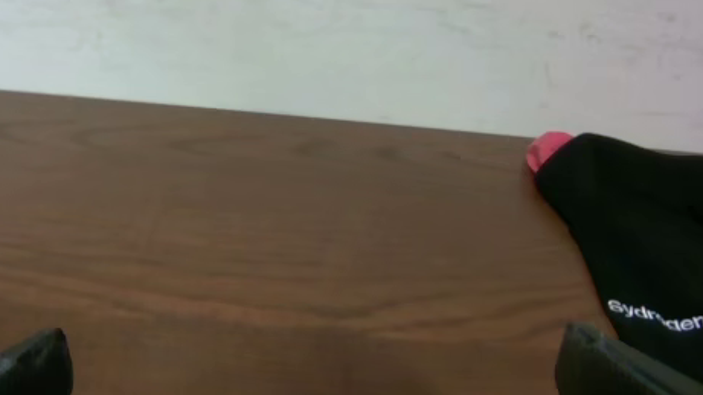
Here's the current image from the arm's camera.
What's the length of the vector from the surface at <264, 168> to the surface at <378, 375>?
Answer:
~256 mm
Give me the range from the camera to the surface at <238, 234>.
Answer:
~398 mm
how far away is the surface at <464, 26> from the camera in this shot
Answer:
~559 mm
